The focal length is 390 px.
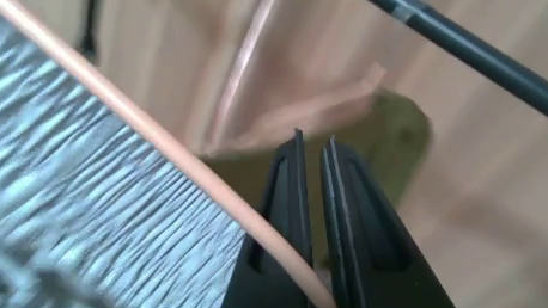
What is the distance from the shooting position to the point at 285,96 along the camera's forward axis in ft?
2.442

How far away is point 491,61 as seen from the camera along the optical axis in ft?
0.910

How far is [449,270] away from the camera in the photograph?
655 mm

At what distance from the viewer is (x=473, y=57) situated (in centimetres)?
28.4

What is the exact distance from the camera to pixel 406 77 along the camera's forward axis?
0.540 m

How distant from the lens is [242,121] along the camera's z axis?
822 mm

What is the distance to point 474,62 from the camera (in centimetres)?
28.5

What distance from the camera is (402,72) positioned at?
1.774ft
